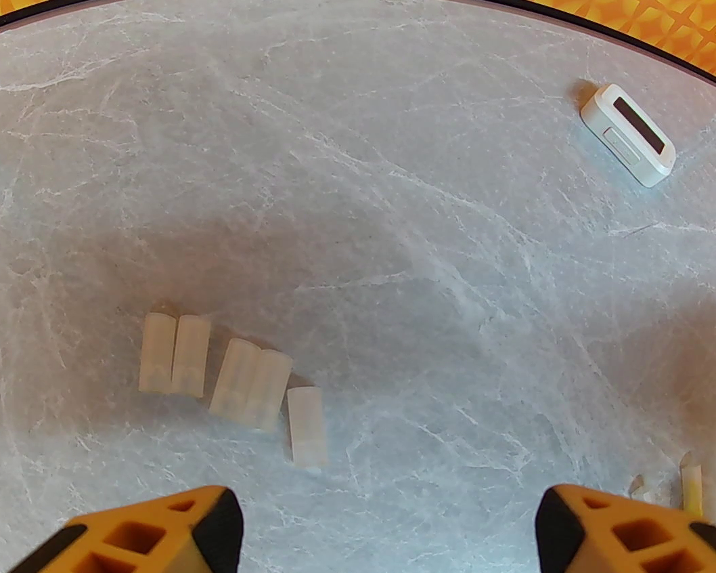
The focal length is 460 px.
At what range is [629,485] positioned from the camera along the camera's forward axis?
0.731ft

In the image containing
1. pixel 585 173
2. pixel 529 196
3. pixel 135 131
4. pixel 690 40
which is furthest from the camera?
pixel 690 40

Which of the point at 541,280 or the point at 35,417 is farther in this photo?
the point at 541,280

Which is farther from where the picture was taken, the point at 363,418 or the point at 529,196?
the point at 529,196

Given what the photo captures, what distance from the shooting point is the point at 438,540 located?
195 mm

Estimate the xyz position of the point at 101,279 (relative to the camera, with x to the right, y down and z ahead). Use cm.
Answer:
(-13.1, -0.3, 20.5)

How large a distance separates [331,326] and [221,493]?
0.466 feet

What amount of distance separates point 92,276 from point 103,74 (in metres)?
0.149

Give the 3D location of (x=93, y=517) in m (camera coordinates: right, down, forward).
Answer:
(-0.051, 0.044, 0.066)

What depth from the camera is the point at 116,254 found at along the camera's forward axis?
211 mm

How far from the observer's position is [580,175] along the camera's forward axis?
0.294m

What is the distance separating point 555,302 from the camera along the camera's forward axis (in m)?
0.253

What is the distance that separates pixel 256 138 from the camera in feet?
0.818

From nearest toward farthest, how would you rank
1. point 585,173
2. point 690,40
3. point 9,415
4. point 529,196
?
1. point 9,415
2. point 529,196
3. point 585,173
4. point 690,40

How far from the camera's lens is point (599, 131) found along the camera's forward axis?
309 millimetres

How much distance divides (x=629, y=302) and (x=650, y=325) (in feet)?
0.082

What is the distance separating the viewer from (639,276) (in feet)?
0.905

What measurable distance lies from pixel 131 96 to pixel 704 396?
454 millimetres

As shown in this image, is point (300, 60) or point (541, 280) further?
point (300, 60)

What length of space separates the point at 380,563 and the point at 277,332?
123 millimetres

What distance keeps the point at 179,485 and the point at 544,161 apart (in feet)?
0.978

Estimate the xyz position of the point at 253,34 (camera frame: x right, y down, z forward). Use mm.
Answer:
(-76, -177, 279)

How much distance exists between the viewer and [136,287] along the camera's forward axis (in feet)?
0.682
